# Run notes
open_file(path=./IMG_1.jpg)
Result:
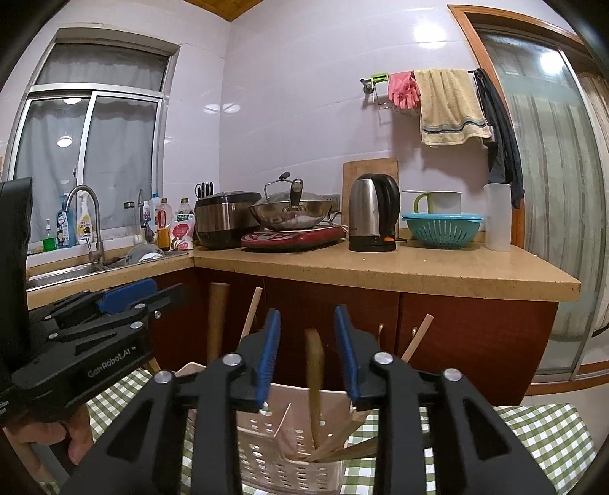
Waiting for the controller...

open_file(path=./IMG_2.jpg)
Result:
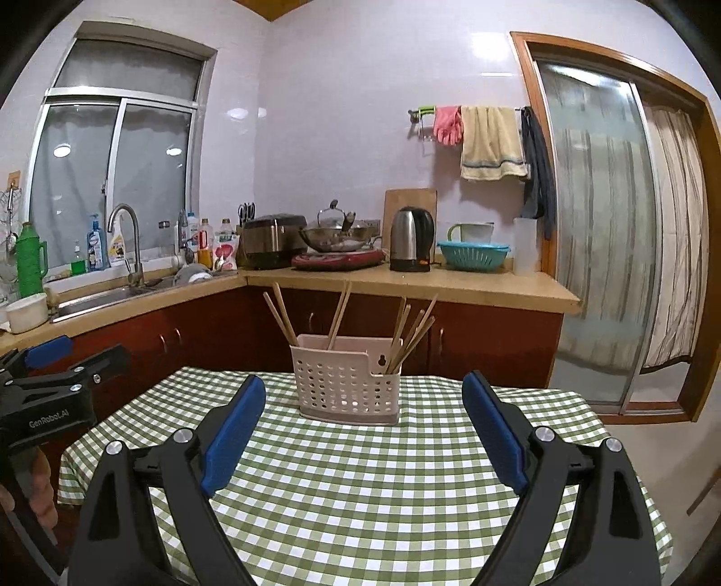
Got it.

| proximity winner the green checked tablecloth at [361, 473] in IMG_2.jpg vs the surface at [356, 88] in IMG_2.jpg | The green checked tablecloth at [361, 473] in IMG_2.jpg |
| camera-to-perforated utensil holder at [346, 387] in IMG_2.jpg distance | 44.6 cm |
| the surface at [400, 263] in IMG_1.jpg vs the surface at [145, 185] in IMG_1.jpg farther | The surface at [145, 185] in IMG_1.jpg |
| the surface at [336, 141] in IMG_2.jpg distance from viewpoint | 134.1 cm |
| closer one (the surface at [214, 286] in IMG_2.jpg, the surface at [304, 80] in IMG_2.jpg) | The surface at [214, 286] in IMG_2.jpg |
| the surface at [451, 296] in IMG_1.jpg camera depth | 37.9 cm |
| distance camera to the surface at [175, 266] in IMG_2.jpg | 115.4 cm |
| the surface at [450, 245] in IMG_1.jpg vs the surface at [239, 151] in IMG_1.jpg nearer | The surface at [450, 245] in IMG_1.jpg |
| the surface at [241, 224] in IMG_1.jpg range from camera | 94.9 cm |
